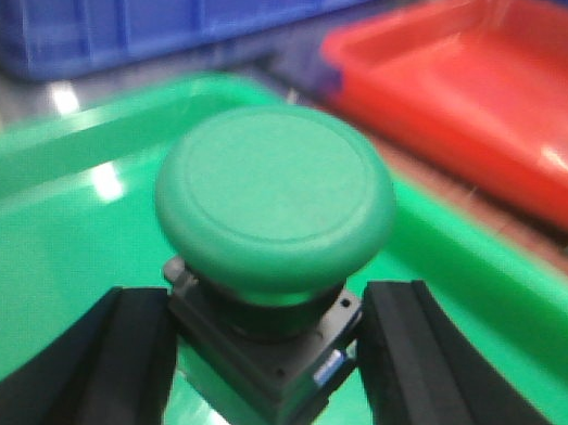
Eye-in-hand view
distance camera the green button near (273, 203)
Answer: Roughly 0.083 m.
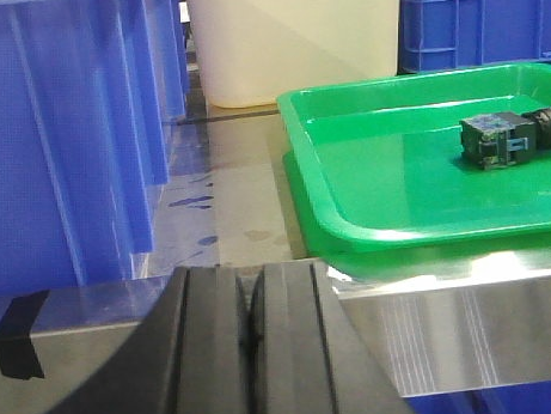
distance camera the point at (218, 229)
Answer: Roughly 0.377 m.
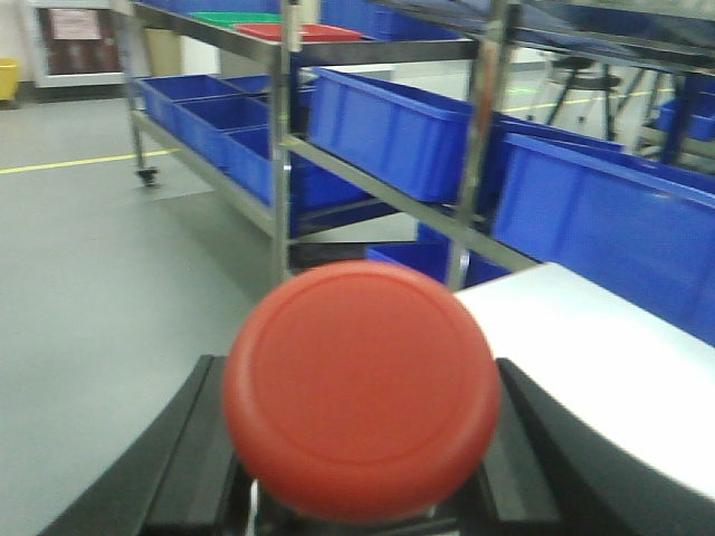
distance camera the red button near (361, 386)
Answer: Roughly 0.077 m.
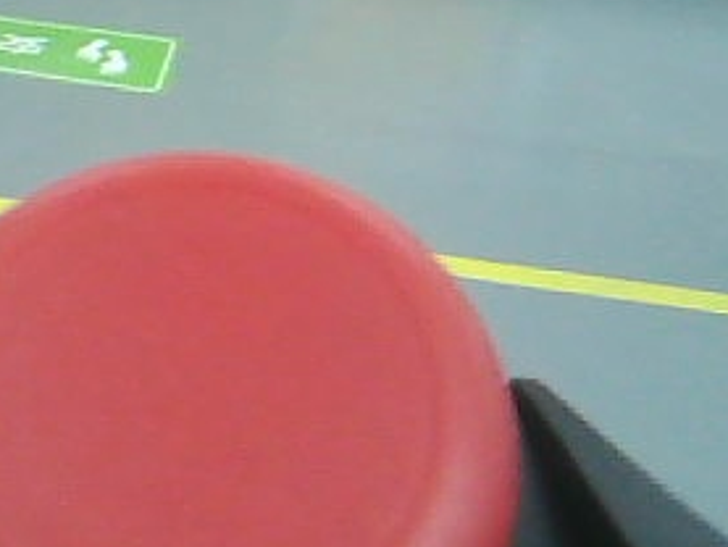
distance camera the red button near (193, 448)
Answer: Roughly 0.083 m.
